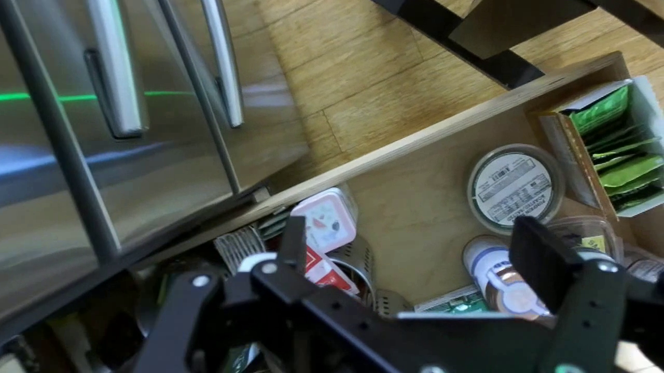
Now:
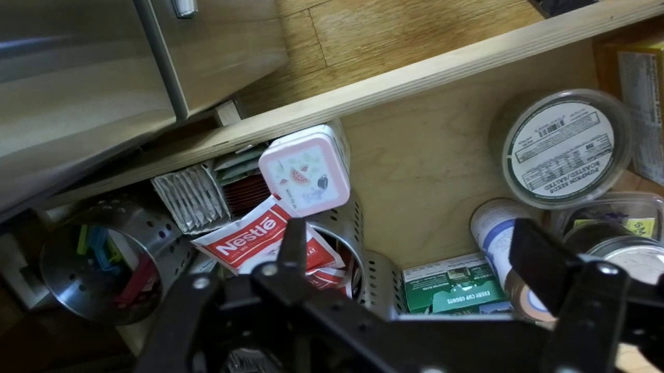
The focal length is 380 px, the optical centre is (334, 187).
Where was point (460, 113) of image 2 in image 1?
[438, 172]
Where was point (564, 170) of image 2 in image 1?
[518, 204]
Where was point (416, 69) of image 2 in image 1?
[396, 144]
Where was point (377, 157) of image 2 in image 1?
[379, 211]
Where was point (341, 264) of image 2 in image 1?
[356, 291]
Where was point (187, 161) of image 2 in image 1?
[239, 224]
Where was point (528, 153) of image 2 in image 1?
[488, 193]
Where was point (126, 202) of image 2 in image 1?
[195, 259]
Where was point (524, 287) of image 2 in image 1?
[498, 294]
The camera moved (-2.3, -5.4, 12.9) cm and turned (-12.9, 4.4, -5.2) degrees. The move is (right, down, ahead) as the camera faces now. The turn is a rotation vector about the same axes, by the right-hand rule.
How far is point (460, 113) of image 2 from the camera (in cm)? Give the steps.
In image 1: (438, 172)
Lens distortion: small
Without the rotation = (438, 172) rotated by (12.9, -4.4, 5.2) degrees = (415, 94)
Shift in x = 415 - 460 = -45 px
Pixels from centre = 415 - 334 = 81 px
Depth = (focal length * move right - pixels from centre * move ahead) / shift = (380 * (-2.3) - 81 * 12.9) / (-45) = (-874 - 1044.9) / (-45) = -1918.9 / (-45) = 42.6 cm
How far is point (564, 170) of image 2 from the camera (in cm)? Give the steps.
In image 1: (518, 204)
Lens distortion: small
Without the rotation = (518, 204) rotated by (12.9, -4.4, 5.2) degrees = (486, 134)
Shift in x = 486 - 564 = -78 px
Pixels from centre = 486 - 334 = 152 px
Depth = (focal length * move right - pixels from centre * move ahead) / shift = (380 * (-2.3) - 152 * 12.9) / (-78) = (-874 - 1960.8) / (-78) = -2834.8 / (-78) = 36.3 cm
